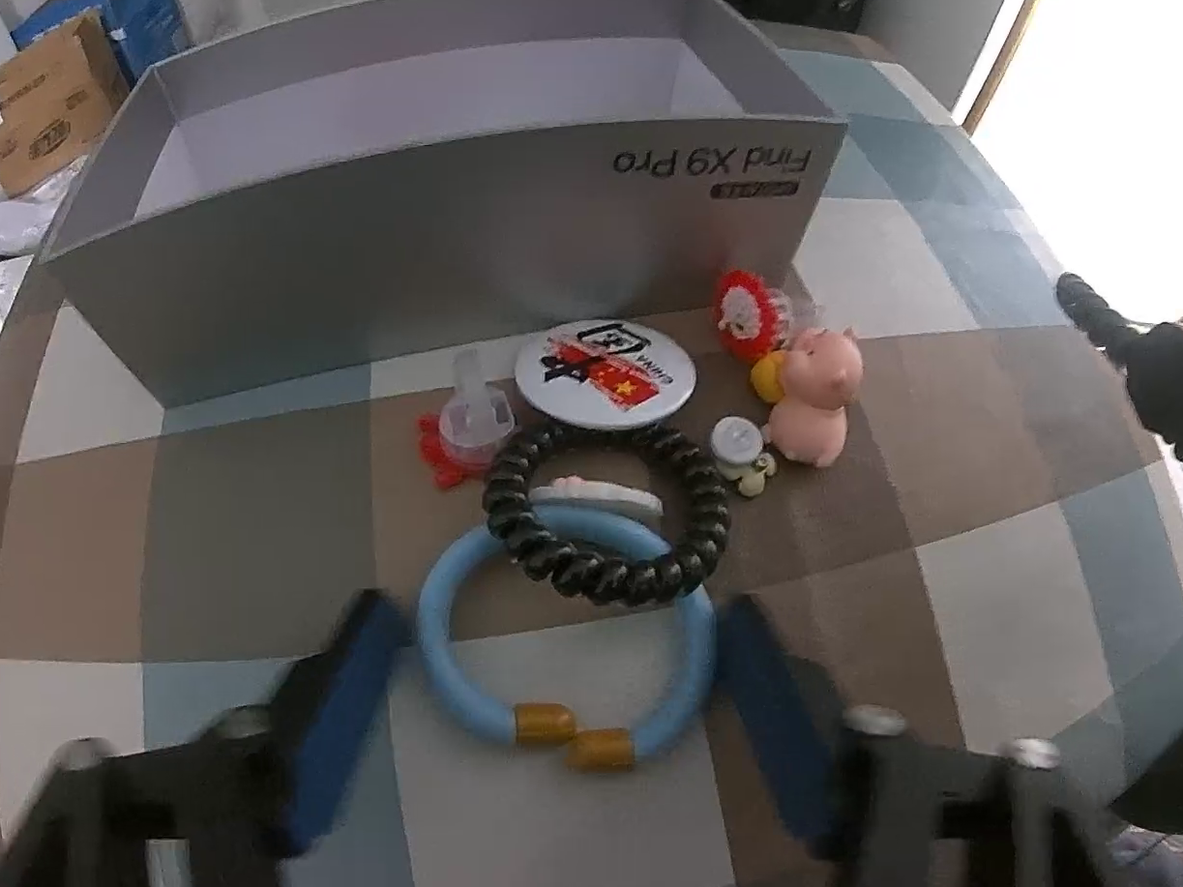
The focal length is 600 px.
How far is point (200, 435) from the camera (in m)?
0.138
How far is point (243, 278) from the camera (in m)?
0.110
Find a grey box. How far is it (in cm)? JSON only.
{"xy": [375, 179], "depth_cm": 9.8}
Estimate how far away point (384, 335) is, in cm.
14.0
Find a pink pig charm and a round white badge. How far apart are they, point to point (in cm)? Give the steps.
Pink pig charm: at (822, 363), depth ≈ 12.5 cm
Round white badge: at (602, 376), depth ≈ 13.2 cm
Offset across the image ≈ 5.0 cm
Depth offset = 13.2 - 12.5 = 0.7 cm
Distance = √(offset across the image² + depth offset²) = √(5.0² + 0.7²) = 5.0 cm
